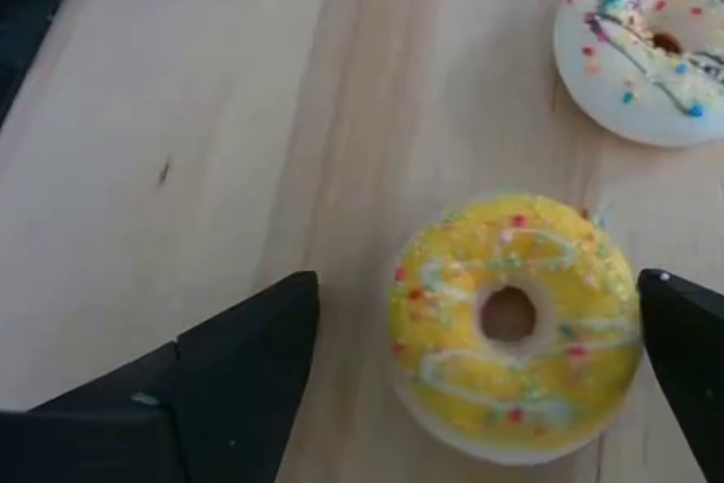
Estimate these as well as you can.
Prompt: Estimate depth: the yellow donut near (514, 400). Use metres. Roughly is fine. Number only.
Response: 0.09

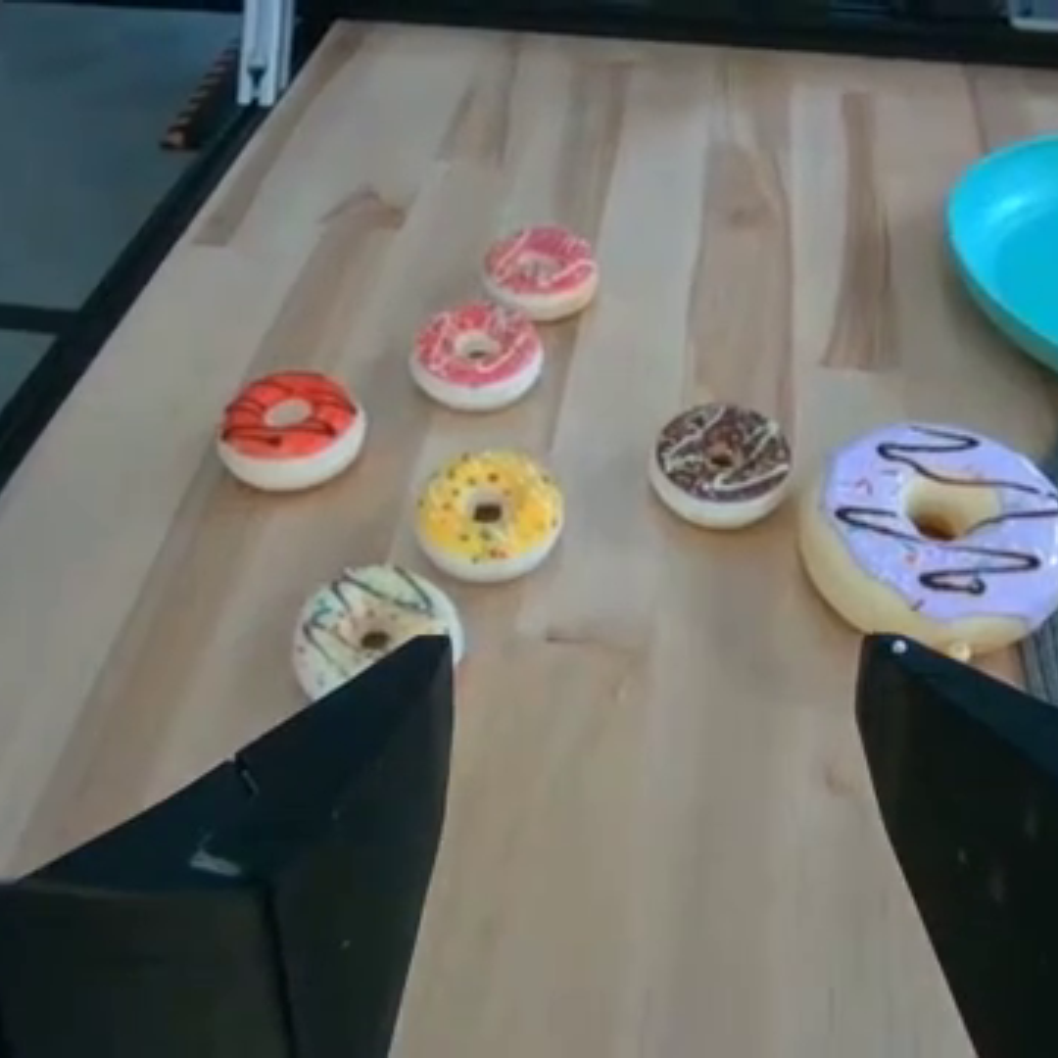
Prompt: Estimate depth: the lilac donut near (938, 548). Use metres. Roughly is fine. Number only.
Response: 0.28

